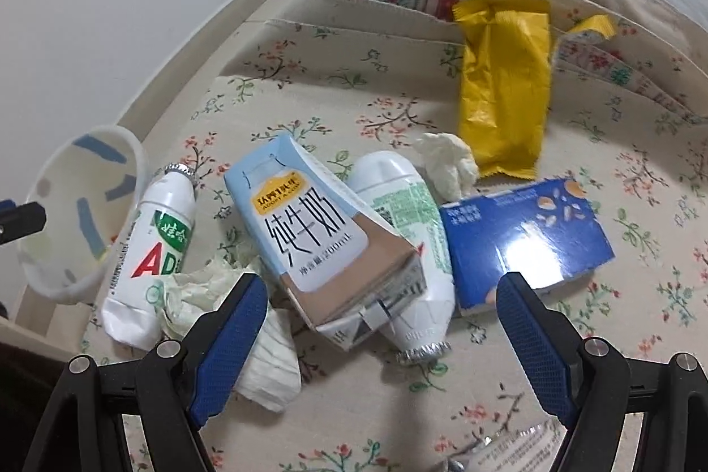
(1) Give the depth of the silver wrapper at (493, 471) relative to the camera. Answer in cm.
Solution: 11.1 cm.
(2) Give the depth of the dark blue box at (527, 239) relative to the camera. Answer in cm.
Solution: 16.8 cm.
(3) Give the depth of the yellow wrapper at (504, 93) relative to the camera. Answer in cm.
Solution: 20.3 cm.
(4) Give the depth of the light blue milk carton at (317, 217) relative to the camera. Answer in cm.
Solution: 14.6 cm.
(5) Give the depth of the white bottle at (155, 244) relative to the camera. Answer in cm.
Solution: 16.1 cm.
